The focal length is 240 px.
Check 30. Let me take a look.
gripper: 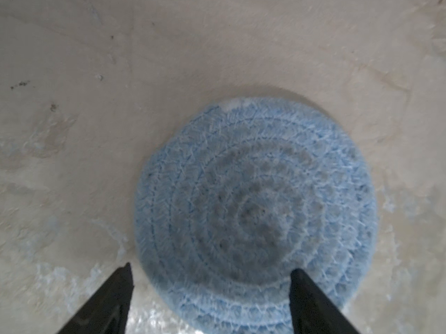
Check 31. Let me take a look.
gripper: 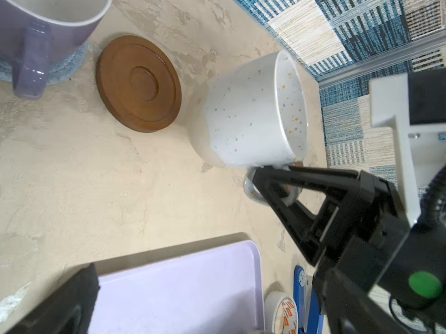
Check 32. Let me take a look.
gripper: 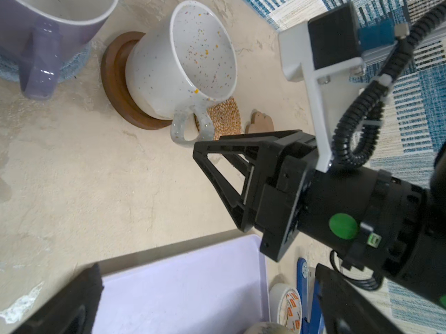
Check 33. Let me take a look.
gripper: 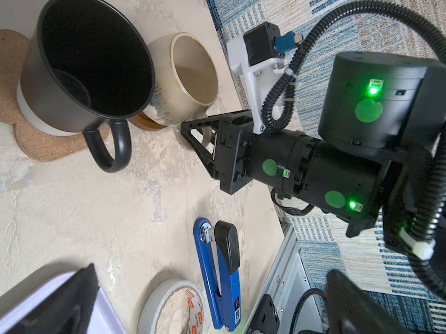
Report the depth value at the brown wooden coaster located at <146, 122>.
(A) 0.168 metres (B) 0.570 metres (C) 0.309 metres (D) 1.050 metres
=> C
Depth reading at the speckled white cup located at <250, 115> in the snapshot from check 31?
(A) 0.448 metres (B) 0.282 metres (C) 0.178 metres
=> C
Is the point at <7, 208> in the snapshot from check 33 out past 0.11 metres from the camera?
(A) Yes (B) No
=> A
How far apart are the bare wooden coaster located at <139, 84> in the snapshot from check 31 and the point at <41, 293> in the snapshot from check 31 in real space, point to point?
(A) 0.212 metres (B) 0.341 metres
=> A
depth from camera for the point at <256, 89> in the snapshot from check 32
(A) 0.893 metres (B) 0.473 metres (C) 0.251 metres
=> B
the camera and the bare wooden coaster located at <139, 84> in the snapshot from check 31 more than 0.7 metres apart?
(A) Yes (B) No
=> B
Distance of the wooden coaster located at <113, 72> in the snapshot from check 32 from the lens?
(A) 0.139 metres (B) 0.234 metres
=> B
